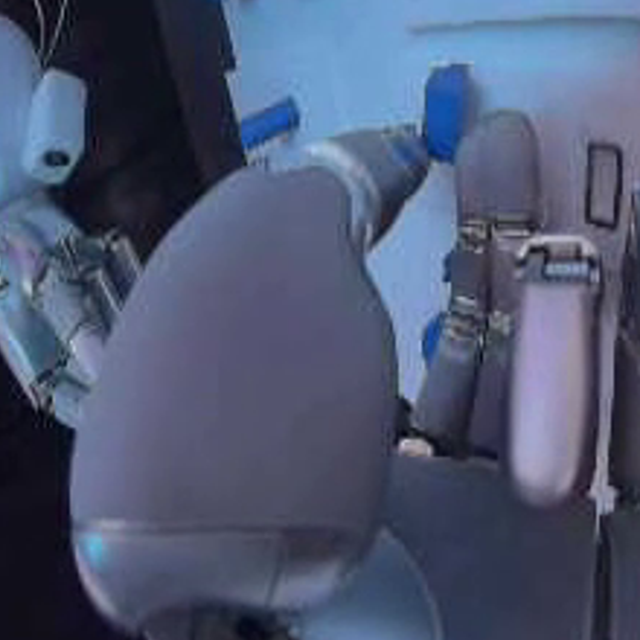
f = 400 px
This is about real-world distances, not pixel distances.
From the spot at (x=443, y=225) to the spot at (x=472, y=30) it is 7.5 cm.
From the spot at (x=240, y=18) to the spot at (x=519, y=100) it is 21.8 cm.
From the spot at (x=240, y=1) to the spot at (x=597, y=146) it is 24.6 cm.
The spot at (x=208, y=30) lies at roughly 30.9 cm from the camera.
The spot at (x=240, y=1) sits 23.7 cm from the camera.
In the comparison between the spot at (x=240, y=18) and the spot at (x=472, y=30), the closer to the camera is the spot at (x=472, y=30).
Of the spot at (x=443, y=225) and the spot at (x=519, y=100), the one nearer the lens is the spot at (x=519, y=100).
